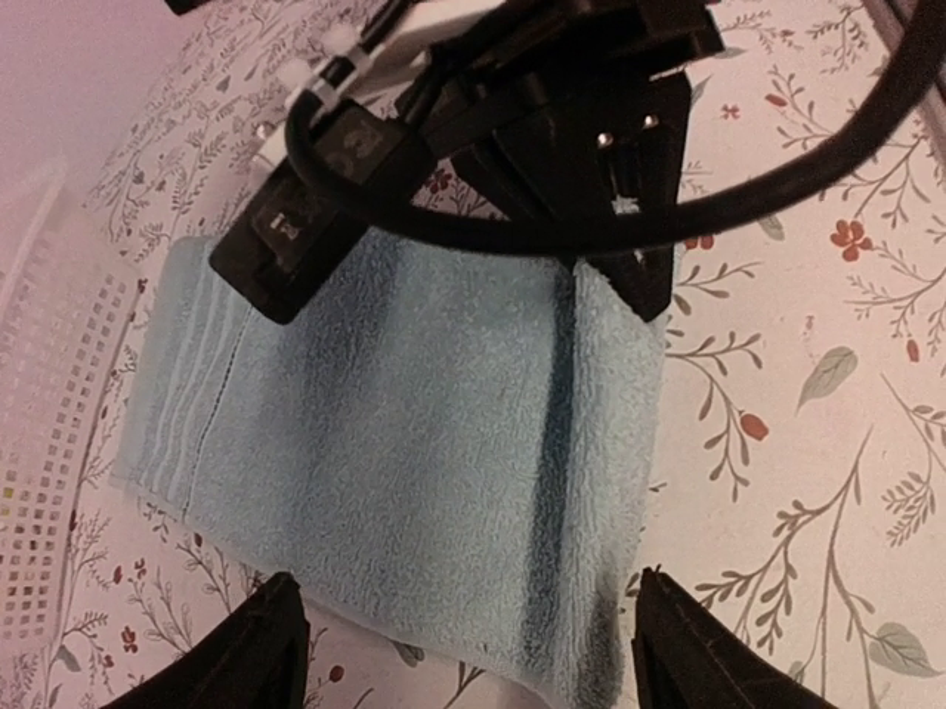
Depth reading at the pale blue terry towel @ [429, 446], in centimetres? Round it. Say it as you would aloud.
Seventeen centimetres.
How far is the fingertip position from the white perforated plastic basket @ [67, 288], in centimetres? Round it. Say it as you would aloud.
Twenty-nine centimetres.
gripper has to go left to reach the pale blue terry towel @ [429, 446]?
Yes.
